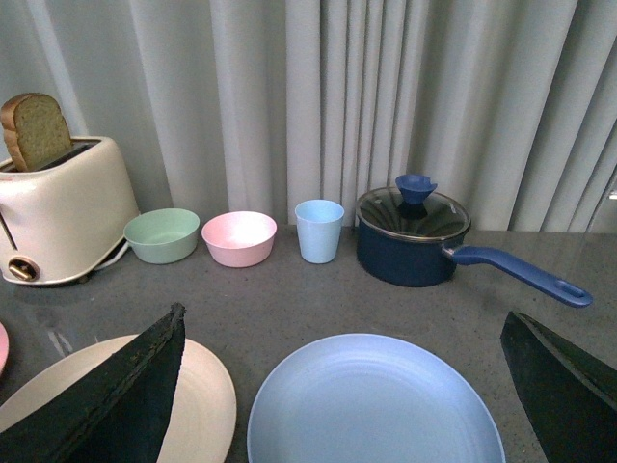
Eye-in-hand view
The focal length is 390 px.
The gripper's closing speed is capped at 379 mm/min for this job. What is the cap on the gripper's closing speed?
379 mm/min
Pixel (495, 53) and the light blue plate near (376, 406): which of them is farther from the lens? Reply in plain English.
Pixel (495, 53), it's more distant.
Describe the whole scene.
A dark grey tabletop holds kitchen items in front of a pale curtain. Along the back are a toaster with bread, two small bowls, a cup and a saucepan, with two large plates nearer the camera. Dark gripper fingers reach in from both sides.
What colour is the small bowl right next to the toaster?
Pale green
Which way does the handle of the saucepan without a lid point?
The saucepan does have a lid on it, and its handle points to the right.
